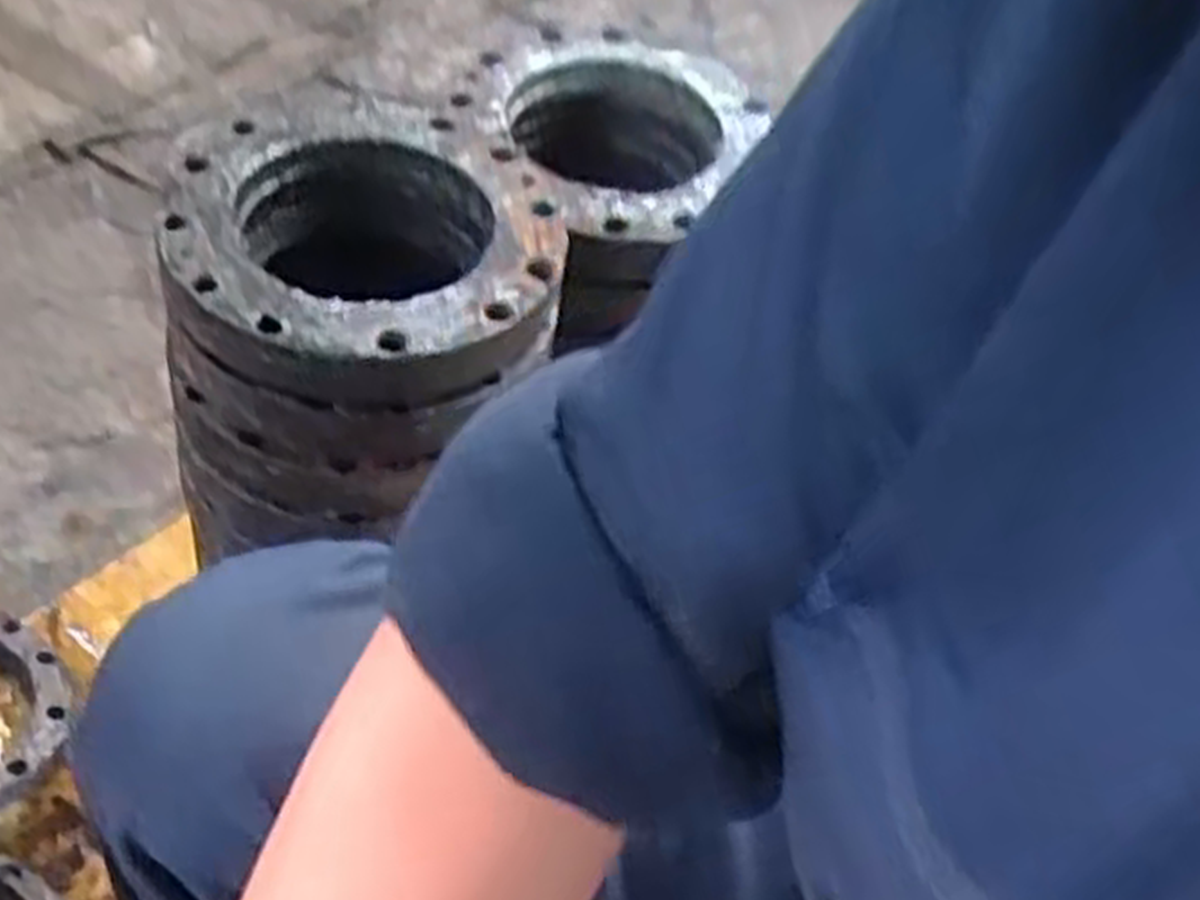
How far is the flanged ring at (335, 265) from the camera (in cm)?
66.0
